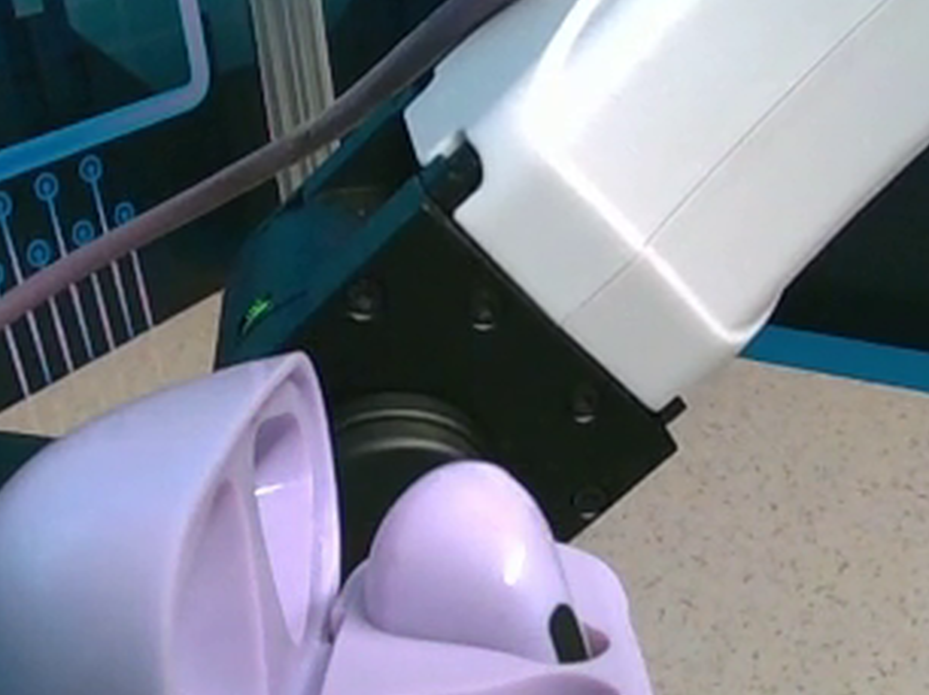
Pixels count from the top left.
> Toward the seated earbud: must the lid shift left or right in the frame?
Right
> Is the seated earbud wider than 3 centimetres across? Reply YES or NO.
NO
